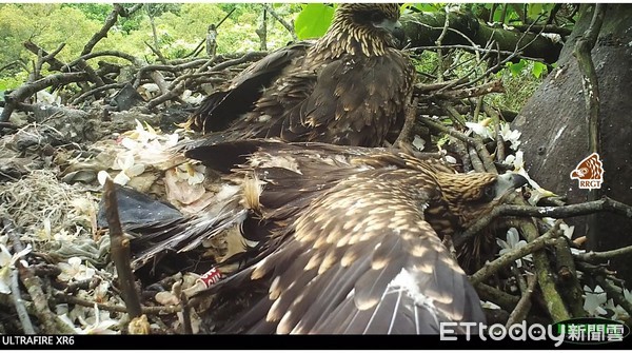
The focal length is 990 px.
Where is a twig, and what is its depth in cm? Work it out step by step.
Pixel: (120, 251)
Edge pixels: (105, 181), (135, 316)
Apparent size = sqrt((135 - 105)**2 + (316 - 181)**2) = 138 px
True size ~ 14.0 cm
Depth = focal length * true size / apparent size = 990 * 14.0 / 138 = 100.4 cm
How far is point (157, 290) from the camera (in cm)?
120.4
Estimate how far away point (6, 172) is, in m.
1.421
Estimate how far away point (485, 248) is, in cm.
130.2
